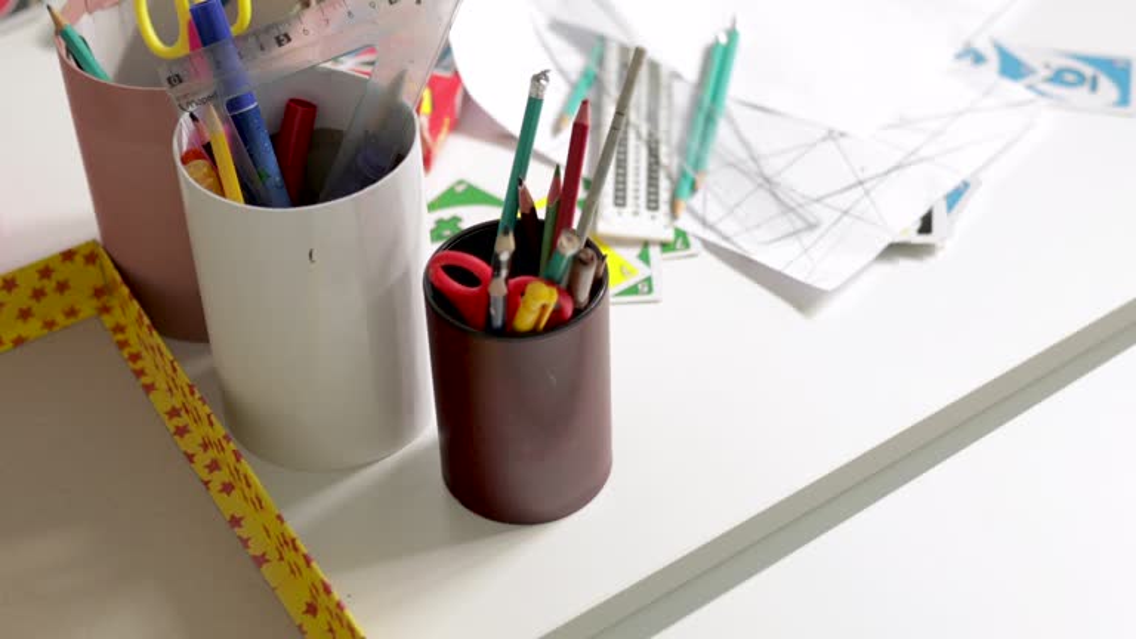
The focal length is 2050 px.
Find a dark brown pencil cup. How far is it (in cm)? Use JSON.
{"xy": [521, 406], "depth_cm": 78.8}
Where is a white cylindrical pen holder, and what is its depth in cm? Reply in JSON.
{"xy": [317, 302], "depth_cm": 79.2}
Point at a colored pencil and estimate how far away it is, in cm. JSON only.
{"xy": [524, 147], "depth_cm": 77.0}
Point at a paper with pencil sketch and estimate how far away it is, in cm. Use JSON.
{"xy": [845, 179], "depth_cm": 100.7}
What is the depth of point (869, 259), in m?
0.957
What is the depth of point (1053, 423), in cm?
91.6
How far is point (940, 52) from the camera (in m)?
1.093
